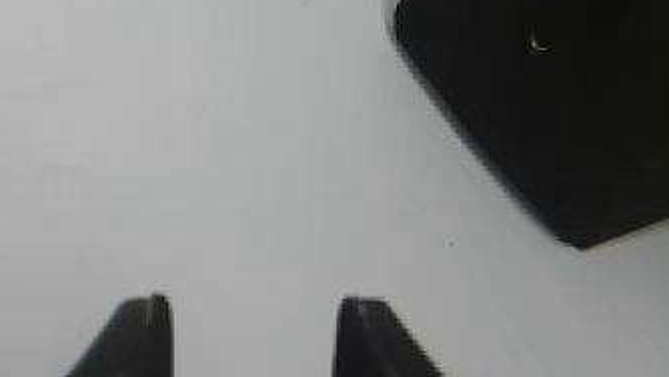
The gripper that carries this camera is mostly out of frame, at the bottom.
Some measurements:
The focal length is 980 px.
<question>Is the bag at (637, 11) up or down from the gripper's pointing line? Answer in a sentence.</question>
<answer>Move down.</answer>
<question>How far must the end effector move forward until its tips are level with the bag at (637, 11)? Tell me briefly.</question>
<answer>27.4 cm forward.</answer>
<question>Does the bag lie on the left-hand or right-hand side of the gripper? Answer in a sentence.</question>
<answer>For the bag, it's right.</answer>
